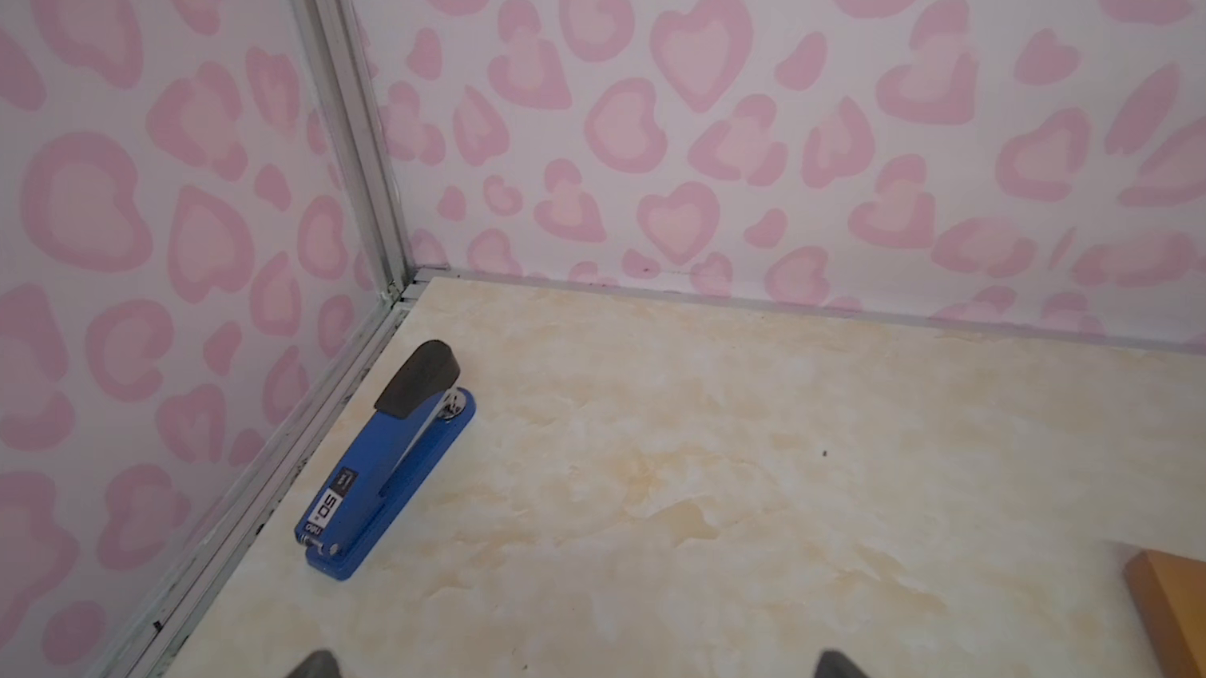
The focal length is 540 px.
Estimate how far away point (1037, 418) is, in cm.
38.4
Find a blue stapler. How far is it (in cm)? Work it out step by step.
Location: (424, 408)
Edge pixels: (356, 437), (419, 485)
Apparent size = sqrt((419 - 356)^2 + (485 - 437)^2) = 79 px
Actual size ≈ 5.2 cm
Distance = focal length * actual size / apparent size = 540 * 5.2 / 79 = 35.5 cm
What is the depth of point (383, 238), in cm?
54.3
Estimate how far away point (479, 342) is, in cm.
46.6
